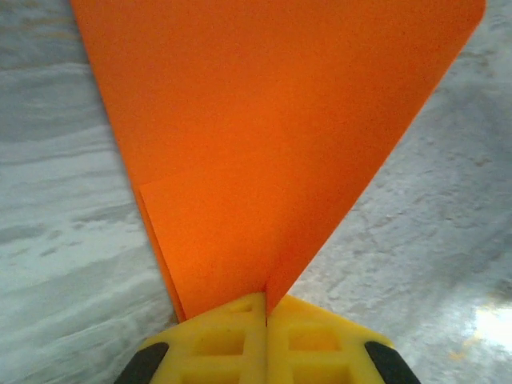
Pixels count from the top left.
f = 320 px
- If the hand keeps moving straight where it points, how far until the fingertips are level with the orange sheet located at <258, 112> (inches)? Reply in plain English.
- Around 1.1 inches to go.
- sideways and vertical correction to aim the gripper at the orange sheet located at <258, 112> (inches)? Reply in plain English.
- Translate 0.1 inches left and 2.1 inches up.
